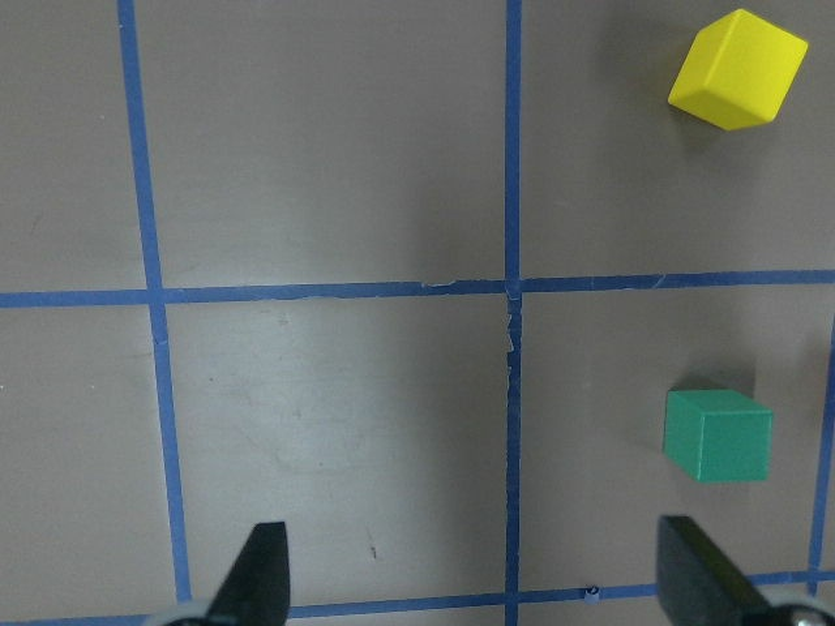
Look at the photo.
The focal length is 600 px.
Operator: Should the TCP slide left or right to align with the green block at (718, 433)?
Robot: right
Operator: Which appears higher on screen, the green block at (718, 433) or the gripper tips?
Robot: the green block at (718, 433)
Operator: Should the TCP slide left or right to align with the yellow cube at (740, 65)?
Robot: right
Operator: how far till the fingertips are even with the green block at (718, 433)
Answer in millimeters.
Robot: ~232mm
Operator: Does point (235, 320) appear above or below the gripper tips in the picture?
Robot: above
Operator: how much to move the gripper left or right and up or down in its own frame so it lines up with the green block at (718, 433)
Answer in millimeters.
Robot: right by 179mm, then down by 46mm
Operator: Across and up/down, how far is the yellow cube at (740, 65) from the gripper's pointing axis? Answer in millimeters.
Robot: right by 173mm, then up by 181mm
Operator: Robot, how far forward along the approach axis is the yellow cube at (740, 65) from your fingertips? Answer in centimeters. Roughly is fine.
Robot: ~22cm
